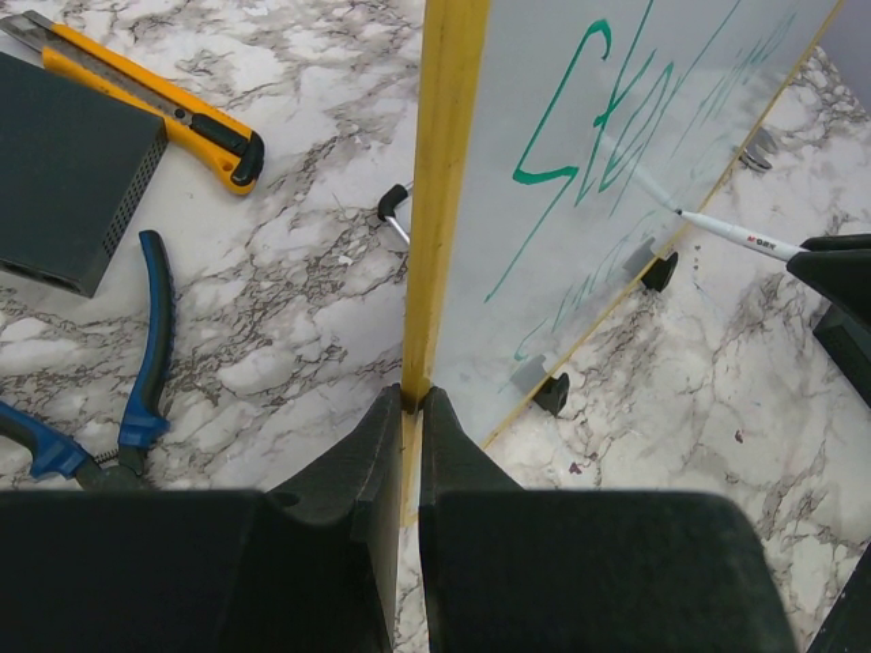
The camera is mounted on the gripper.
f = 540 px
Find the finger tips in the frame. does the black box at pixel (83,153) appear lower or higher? higher
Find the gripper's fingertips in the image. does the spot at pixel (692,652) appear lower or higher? lower
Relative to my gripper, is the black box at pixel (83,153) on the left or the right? left
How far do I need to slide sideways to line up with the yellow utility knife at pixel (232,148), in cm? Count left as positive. 10.9
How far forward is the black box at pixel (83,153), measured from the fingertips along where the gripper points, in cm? 15.5
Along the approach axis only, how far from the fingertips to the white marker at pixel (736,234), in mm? 161
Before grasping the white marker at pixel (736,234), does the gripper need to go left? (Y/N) N
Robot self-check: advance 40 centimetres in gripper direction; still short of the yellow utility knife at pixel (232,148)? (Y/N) N
